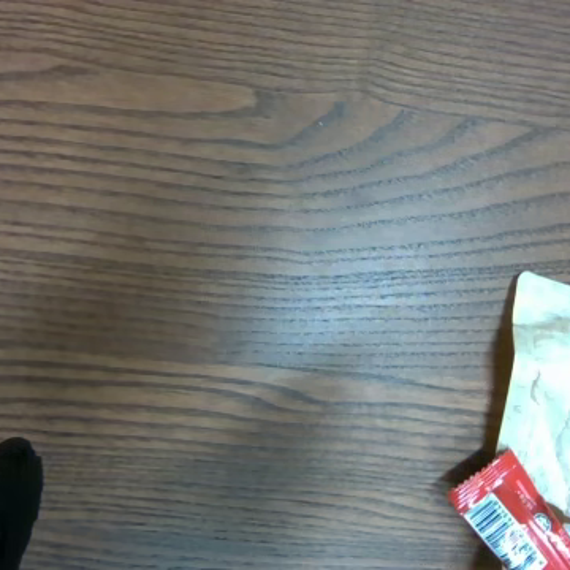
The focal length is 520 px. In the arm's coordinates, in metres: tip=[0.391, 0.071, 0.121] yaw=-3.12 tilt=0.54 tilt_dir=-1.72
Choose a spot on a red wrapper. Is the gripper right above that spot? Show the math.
Red wrapper: at (497, 501)
Where the gripper would land: (270, 387)
Offset right in the picture ≈ 0.094 m
Offset up in the picture ≈ -0.045 m
Picture right, in the arm's axes = (cos(yaw), sin(yaw)) = (cos(-3.12), sin(-3.12)) = (-1.000, -0.022)
Picture up, in the arm's axes = (-sin(yaw), cos(yaw)) = (0.022, -1.000)
Move = offset right * picture right + offset up * picture up = 0.094 * (-1.000, -0.022) + (-0.045) * (0.022, -1.000) = (-0.095, 0.043) m
Goal = tip + move = (0.391, 0.071) + (-0.095, 0.043) = (0.296, 0.114) m
Length of the move = sqrt((-0.095)^2 + 0.043^2) = 0.104 m
Lined up (within 0.02 m)? 0.104 >= 0.02, so no
